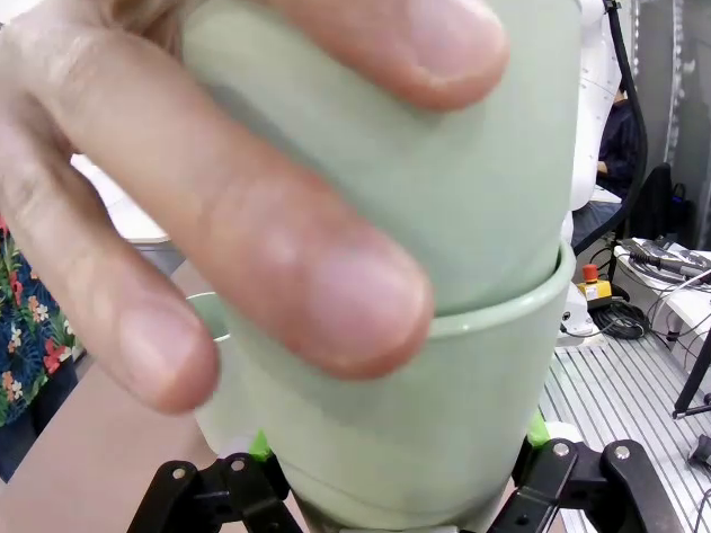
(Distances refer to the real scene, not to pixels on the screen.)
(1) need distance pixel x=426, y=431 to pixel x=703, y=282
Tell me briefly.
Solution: My estimate is 118.2 centimetres.
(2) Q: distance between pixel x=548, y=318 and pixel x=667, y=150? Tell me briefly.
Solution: I get 368.4 centimetres.
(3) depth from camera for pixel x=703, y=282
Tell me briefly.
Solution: Maybe 81.3 centimetres.
